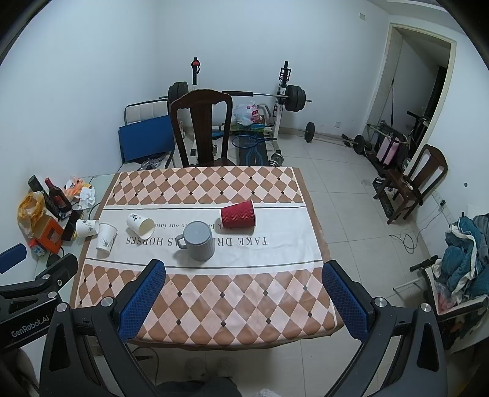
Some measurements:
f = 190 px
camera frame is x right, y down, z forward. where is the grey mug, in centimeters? [-11.6, 8.5, 47.1]
